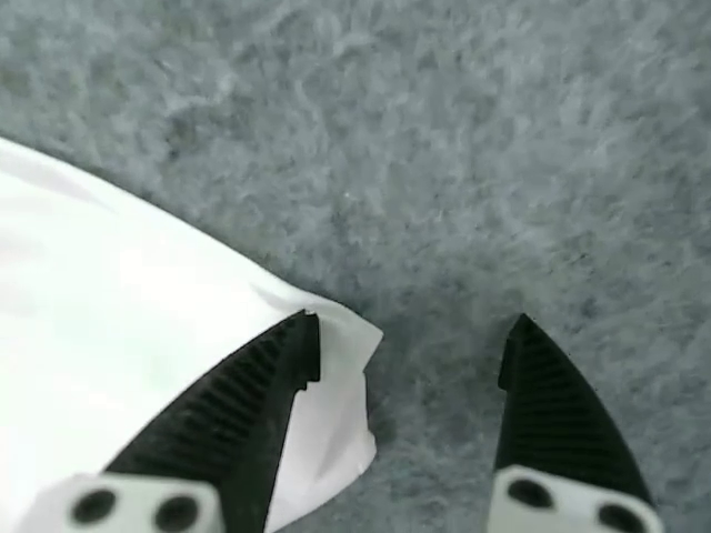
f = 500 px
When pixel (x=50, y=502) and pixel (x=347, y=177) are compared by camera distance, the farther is pixel (x=347, y=177).
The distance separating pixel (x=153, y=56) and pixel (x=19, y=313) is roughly 7.4 cm.
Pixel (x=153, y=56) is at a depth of 10.3 cm.
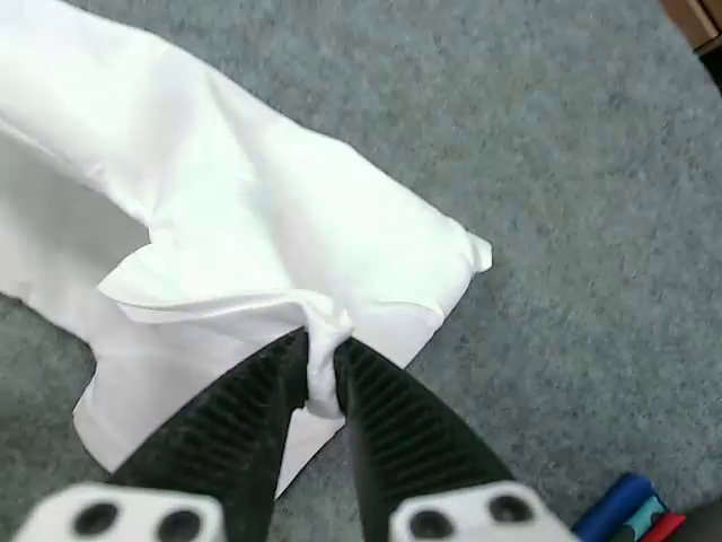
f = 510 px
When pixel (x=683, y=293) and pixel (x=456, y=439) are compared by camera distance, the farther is pixel (x=683, y=293).
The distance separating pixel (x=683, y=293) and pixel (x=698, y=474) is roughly 11.7 cm.
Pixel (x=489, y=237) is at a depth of 31.3 cm.
